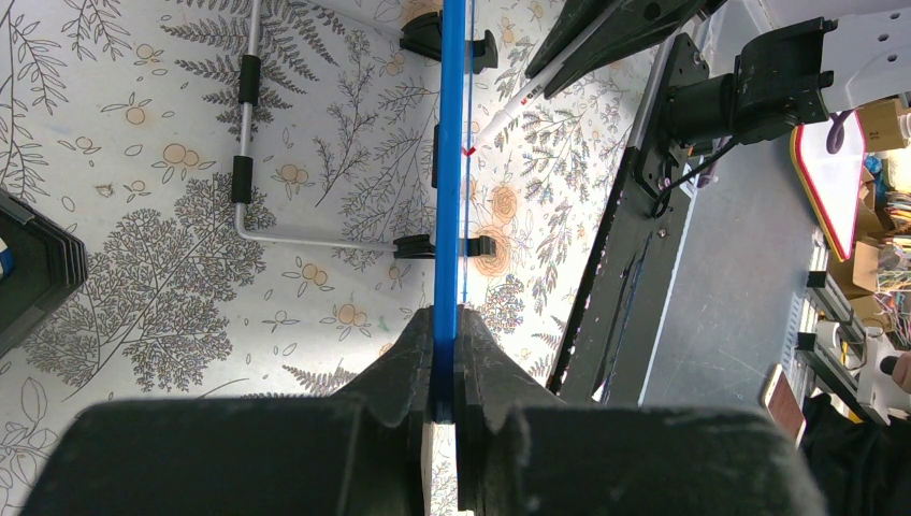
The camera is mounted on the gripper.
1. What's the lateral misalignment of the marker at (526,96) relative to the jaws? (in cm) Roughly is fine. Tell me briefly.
Best guess: 4 centimeters to the right.
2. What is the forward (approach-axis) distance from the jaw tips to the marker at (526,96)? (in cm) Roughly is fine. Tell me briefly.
The marker at (526,96): 17 centimeters.
